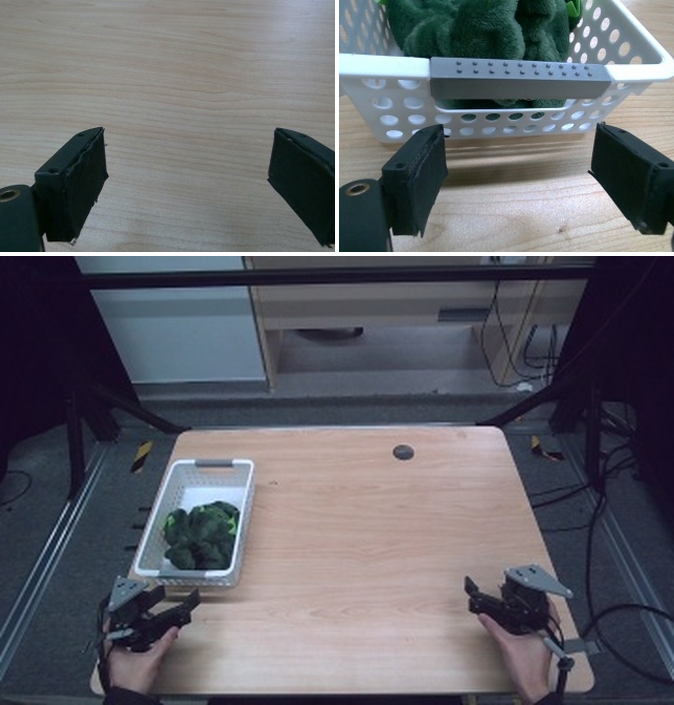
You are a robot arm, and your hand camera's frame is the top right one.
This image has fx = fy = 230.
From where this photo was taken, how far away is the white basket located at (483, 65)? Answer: 9 centimetres
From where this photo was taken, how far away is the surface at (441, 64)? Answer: 9 centimetres
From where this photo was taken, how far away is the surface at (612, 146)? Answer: 9 centimetres
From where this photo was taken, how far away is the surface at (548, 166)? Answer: 16 centimetres
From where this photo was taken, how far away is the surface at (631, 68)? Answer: 11 centimetres
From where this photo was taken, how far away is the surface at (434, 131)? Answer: 9 centimetres
